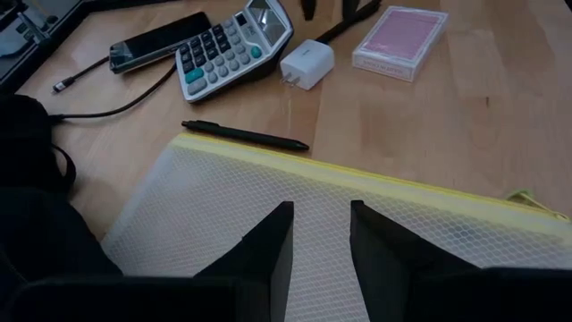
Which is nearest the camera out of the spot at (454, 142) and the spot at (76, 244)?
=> spot at (76, 244)
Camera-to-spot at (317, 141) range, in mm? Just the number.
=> 273
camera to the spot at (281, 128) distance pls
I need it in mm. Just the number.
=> 292
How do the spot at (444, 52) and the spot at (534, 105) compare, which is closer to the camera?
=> spot at (534, 105)
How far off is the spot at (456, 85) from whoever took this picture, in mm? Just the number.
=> 278
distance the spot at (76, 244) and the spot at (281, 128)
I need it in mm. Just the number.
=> 192
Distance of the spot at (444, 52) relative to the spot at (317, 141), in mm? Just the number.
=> 173
